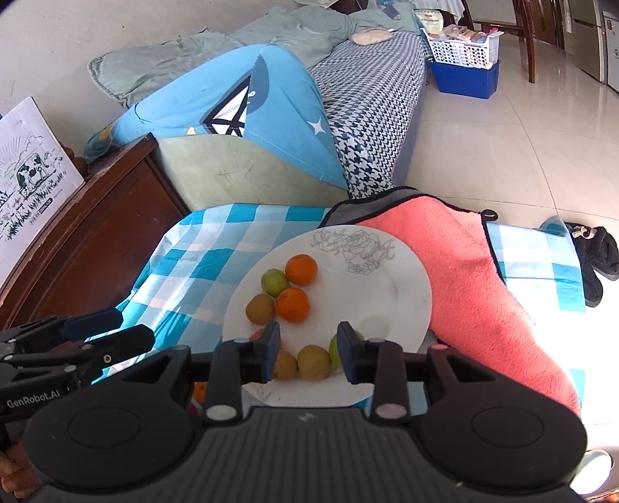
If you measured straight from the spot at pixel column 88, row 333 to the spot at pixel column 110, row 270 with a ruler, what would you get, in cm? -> 26.3 cm
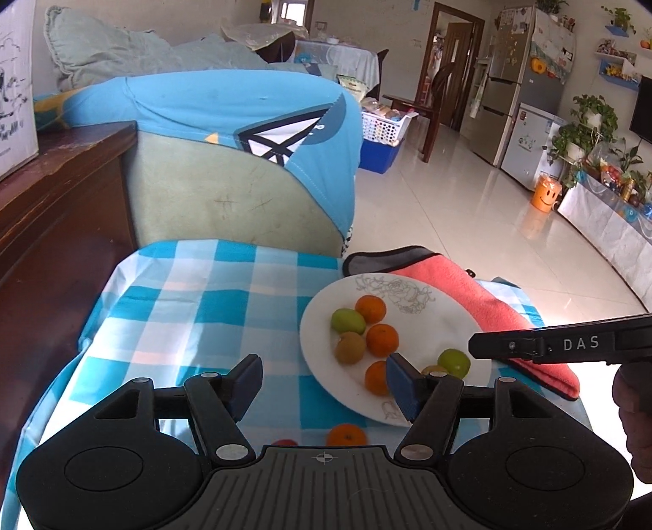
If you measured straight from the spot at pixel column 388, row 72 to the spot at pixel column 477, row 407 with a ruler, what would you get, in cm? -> 477.9 cm
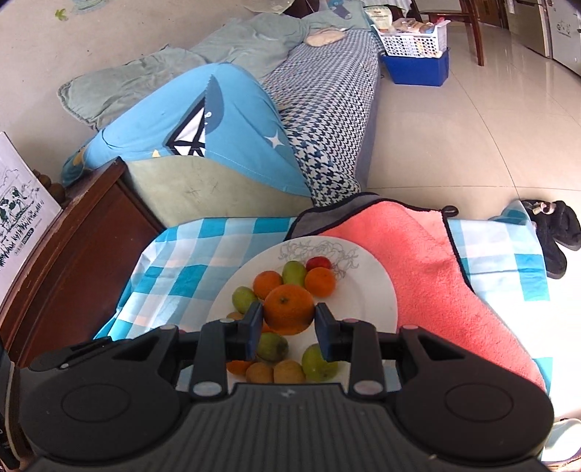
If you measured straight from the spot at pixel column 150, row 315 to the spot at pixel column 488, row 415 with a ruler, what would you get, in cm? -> 42.0 cm
